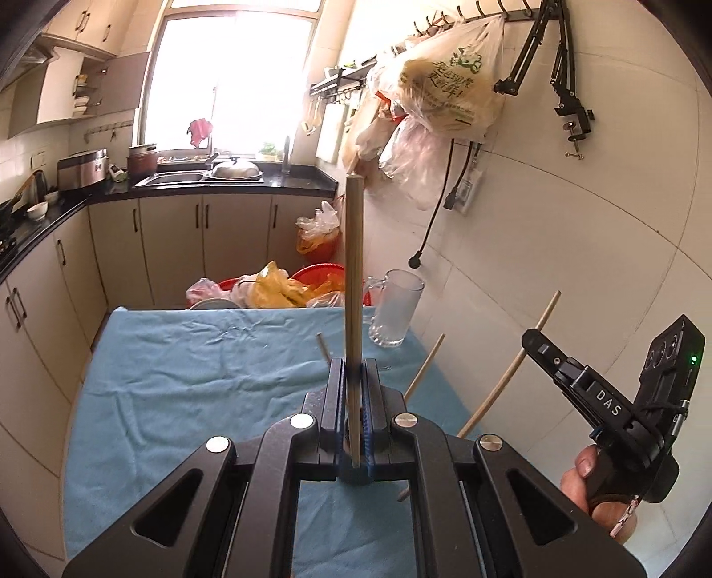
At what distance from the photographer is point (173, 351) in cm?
42.2

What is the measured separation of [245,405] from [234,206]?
1168 mm

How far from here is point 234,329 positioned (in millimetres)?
516

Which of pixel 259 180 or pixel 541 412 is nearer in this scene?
pixel 541 412

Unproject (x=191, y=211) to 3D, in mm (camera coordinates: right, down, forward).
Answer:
(-832, -436, 1179)

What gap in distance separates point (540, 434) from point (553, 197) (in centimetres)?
46.5

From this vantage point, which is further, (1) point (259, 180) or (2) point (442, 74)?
(1) point (259, 180)

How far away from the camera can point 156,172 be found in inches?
52.14

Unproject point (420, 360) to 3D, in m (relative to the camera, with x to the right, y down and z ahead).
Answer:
(0.143, 0.137, 0.563)

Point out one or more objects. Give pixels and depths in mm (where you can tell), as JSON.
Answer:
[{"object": "glass mug", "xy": [394, 307]}, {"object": "wooden chopstick", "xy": [355, 285], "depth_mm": 105}, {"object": "blue cloth", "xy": [200, 369], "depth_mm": 413}]

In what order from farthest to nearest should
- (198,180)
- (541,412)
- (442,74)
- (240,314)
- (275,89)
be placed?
(275,89) > (198,180) > (240,314) > (541,412) > (442,74)

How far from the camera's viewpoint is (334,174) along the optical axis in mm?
1429

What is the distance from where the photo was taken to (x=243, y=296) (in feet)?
2.86

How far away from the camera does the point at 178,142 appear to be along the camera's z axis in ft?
4.54

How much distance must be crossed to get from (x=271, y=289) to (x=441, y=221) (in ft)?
1.84

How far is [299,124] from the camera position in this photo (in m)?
1.53

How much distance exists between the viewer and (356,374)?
0.12m

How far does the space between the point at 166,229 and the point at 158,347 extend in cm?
106.7
